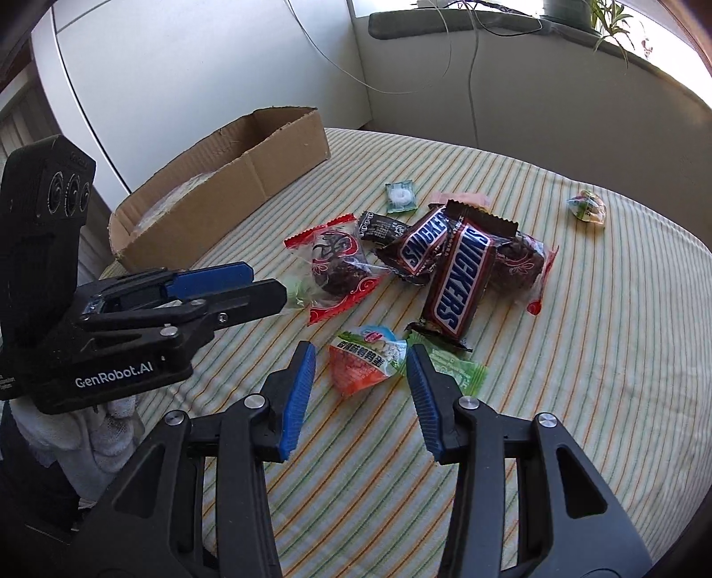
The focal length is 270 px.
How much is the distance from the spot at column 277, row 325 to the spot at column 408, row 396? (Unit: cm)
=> 9.2
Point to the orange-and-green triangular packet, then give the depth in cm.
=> column 367, row 367, 12.4 cm
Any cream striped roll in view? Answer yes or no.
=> No
